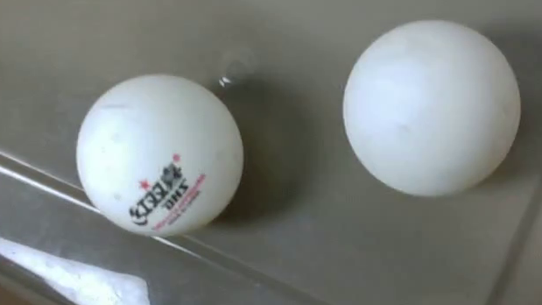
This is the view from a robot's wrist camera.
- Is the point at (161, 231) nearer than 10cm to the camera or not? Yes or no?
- no
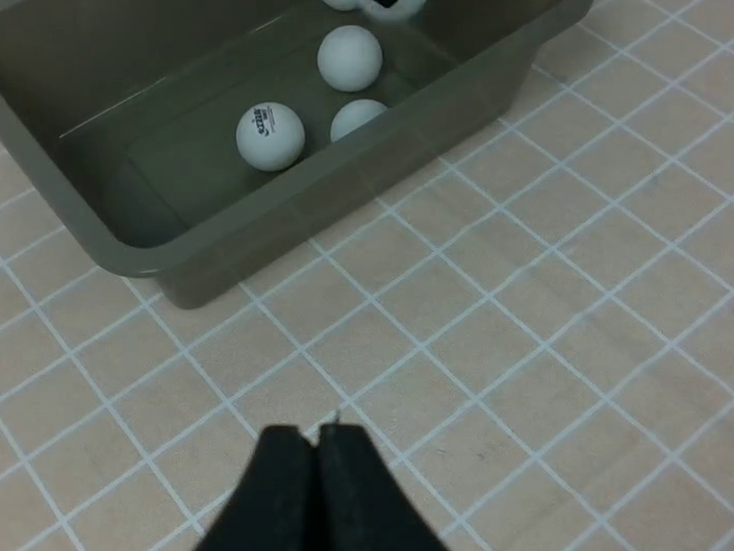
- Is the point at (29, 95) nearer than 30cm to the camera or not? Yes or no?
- no
